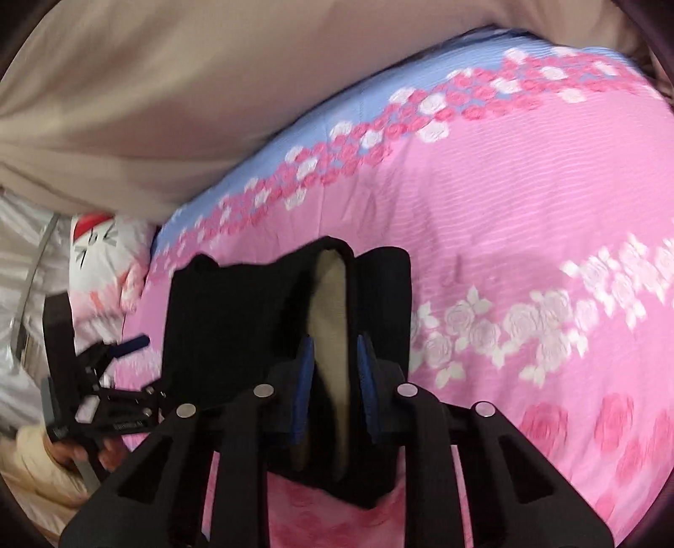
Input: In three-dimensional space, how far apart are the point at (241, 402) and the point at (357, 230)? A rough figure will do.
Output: 22 cm
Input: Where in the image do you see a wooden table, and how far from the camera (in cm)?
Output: Not found
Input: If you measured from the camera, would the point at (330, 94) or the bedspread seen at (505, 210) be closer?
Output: The bedspread seen at (505, 210)
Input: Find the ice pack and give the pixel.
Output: Not in this picture
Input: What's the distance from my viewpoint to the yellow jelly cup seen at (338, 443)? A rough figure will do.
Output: Not in this picture
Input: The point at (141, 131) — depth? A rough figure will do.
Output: 30 cm
